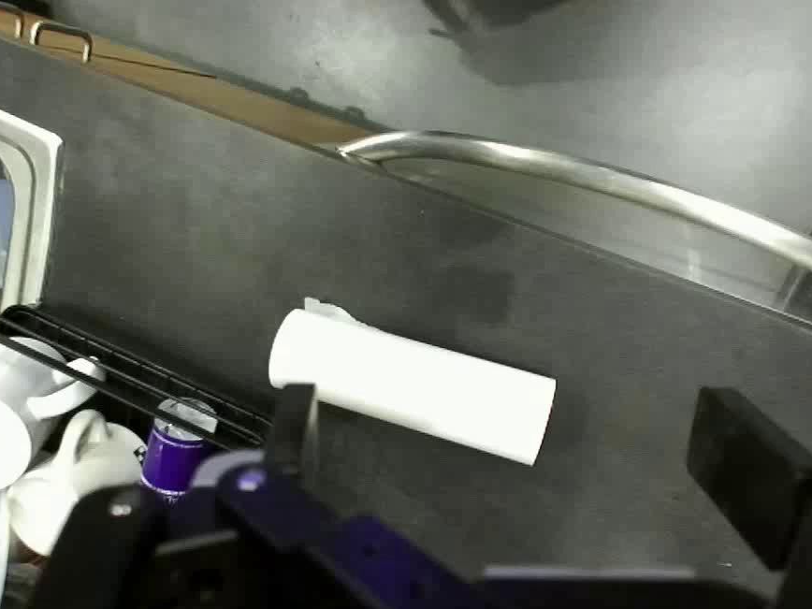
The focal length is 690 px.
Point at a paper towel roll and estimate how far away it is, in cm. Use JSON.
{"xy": [417, 383], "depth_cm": 50.5}
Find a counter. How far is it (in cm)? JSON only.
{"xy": [174, 215], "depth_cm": 58.7}
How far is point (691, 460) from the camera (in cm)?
16.2
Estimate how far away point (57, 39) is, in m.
0.968
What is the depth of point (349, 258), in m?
0.552
